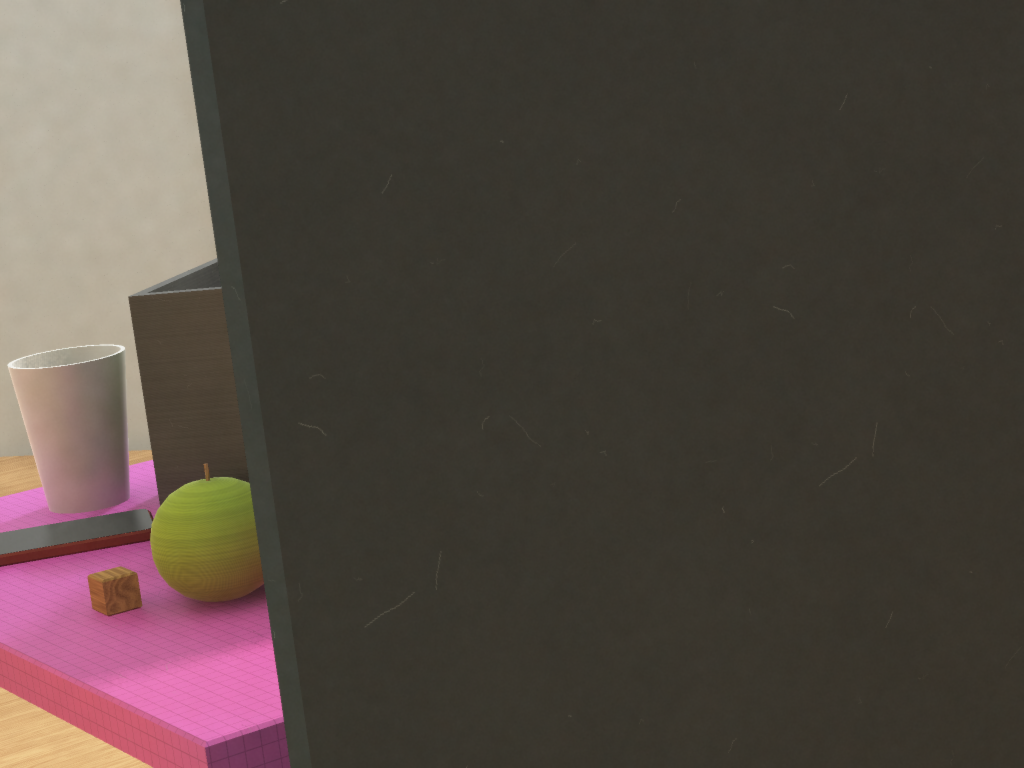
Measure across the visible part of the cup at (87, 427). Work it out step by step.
True span ≈ 7.1 cm
Opposite edges: (28, 437), (127, 422)
Apparent span = √((127 − 28)² + (437 − 422)²) = 100 px
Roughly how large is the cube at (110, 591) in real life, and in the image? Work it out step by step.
True span ≈ 3.0 cm
Opposite edges: (90, 595), (139, 587)
Apparent span = √((139 − 90)² + (595 − 587)²) = 50 px
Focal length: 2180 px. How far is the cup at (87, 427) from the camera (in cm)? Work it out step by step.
Depth = focal length × true span / apparent span = 2180 × 7.1 / 100 = 154.8 cm
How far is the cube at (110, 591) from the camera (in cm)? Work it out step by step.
Depth = focal length × true span / apparent span = 2180 × 3.0 / 50 = 130.8 cm
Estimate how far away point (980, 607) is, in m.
1.168
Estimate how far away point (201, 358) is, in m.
1.395
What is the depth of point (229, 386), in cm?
139.4
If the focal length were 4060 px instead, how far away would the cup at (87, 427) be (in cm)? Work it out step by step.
Depth = focal length × true span / apparent span = 4060 × 7.1 / 100 = 288.3 cm
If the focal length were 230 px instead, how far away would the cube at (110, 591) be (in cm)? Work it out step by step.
Depth = focal length × true span / apparent span = 230 × 3.0 / 50 = 13.8 cm
